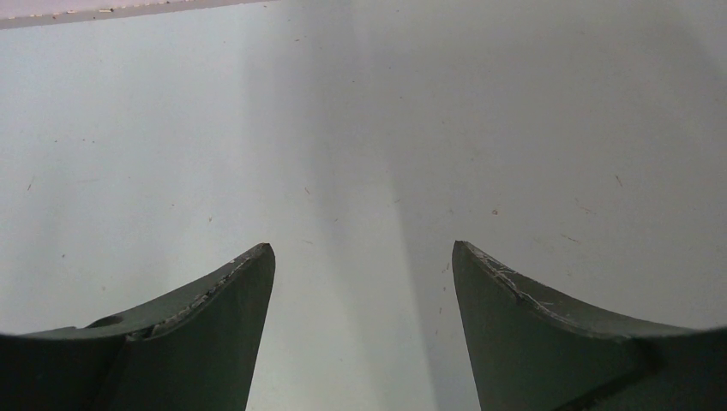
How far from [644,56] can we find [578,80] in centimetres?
7.1

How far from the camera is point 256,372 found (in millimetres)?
243

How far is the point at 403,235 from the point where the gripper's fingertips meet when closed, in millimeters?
130

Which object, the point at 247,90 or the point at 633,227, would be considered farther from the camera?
the point at 247,90

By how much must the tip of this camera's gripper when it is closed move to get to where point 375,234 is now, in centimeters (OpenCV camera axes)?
(0.8, 0.2, 12.7)

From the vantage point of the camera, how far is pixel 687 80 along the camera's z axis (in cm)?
32.3

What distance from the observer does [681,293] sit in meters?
0.26

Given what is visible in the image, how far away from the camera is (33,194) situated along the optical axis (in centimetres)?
29.3

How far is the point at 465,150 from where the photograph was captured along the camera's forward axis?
0.30 m

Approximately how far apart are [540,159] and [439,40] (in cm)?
14.6

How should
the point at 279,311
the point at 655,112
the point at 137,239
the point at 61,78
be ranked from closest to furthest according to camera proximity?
the point at 279,311 < the point at 137,239 < the point at 655,112 < the point at 61,78

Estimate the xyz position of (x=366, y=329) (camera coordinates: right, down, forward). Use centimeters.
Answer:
(0.0, 8.4, 25.2)

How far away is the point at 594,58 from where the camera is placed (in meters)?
0.33

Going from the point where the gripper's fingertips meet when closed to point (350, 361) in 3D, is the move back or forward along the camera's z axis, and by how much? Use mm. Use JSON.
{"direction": "forward", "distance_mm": 96}

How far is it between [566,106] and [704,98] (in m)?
0.12

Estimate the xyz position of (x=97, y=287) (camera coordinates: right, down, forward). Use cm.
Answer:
(-19.5, 5.9, 26.5)

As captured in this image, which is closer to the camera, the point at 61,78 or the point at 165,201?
the point at 165,201

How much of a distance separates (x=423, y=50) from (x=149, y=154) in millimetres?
256

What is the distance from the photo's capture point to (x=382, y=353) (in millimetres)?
246

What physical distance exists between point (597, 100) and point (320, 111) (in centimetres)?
24.0

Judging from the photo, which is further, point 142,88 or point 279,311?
point 142,88

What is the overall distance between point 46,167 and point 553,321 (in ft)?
1.25

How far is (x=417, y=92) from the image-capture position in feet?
1.06

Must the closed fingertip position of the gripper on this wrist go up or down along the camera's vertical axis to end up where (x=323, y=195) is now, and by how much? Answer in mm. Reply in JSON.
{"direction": "up", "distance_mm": 27}

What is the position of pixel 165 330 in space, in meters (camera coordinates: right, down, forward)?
(-0.039, 0.024, 0.071)

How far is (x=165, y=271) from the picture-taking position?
0.882 feet

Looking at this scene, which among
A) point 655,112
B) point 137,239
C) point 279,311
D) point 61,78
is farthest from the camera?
point 61,78
